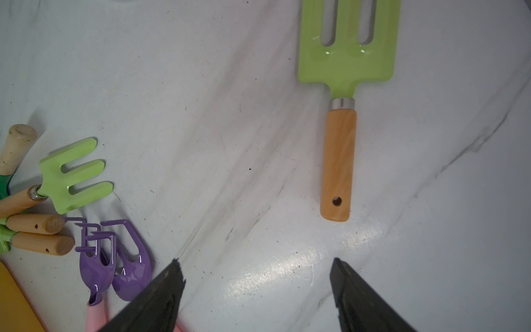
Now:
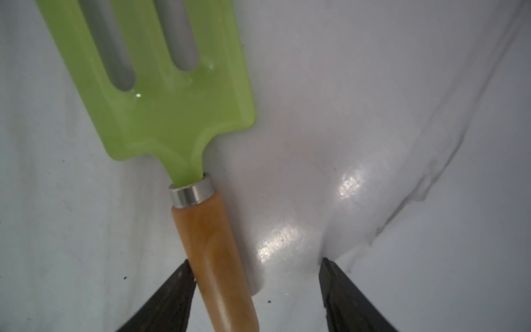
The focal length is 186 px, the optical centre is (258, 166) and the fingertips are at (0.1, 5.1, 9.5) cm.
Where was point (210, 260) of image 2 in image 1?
[347, 144]
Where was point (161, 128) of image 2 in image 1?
[336, 69]
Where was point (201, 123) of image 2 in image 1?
[360, 71]
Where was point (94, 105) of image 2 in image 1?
[305, 50]
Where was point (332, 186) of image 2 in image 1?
[421, 133]
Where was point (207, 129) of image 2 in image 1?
[362, 74]
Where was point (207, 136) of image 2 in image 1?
[361, 78]
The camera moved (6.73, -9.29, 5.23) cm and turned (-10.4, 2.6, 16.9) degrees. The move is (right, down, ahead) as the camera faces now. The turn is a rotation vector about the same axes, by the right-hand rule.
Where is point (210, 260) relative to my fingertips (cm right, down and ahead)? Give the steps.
In image 1: (347, 144)
Lens distortion: small
Corrected for the turn = (347, 144) rotated by (10.4, -2.6, -16.9) degrees = (326, 85)
Shift in y = 85 − 260 = -175 px
Pixels from centre = 85 − 166 = -81 px
Depth = (focal length × move down − pixels from centre × move ahead) / shift = (186 × (-9.29) − (-81) × 5.23) / (-175) = (-1727.94 − (-423.63)) / (-175) = -1304.31 / (-175) = 7.5 cm
Right of the camera ≈ -1.9 cm
Down from the camera ≈ 3.6 cm
Offset = (right, down, depth) − fingertips = (-1.9, 3.6, 7.5) − (0.1, 5.1, 9.5) = (-2.0, -1.5, -2.0) cm
Between the fingers? no
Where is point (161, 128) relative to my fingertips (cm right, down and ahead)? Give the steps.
In image 1: (336, 69)
Lens distortion: small
Corrected for the turn = (336, 69) rotated by (10.4, -2.6, -16.9) degrees = (296, 3)
Shift in x = 296 − 161 = 135 px
Pixels from centre = 296 − 258 = 38 px
Depth = (focal length × move right − pixels from centre × move ahead) / shift = (186 × 6.73 − 38 × 5.23) / 135 = (1251.78 − 198.74) / 135 = 1053.04 / 135 = 7.8 cm
Right of the camera = (x − centre x) × depth / focal length = (161 − 258) × 7.8 / 186 = -4.1 cm
Down from the camera = (y − centre y) × depth / focal length = (128 − 166) × 7.8 / 186 = -1.6 cm
Offset = (right, down, depth) − fingertips = (-4.1, -1.6, 7.8) − (0.1, 5.1, 9.5) = (-4.2, -6.7, -1.7) cm
Between the fingers? no
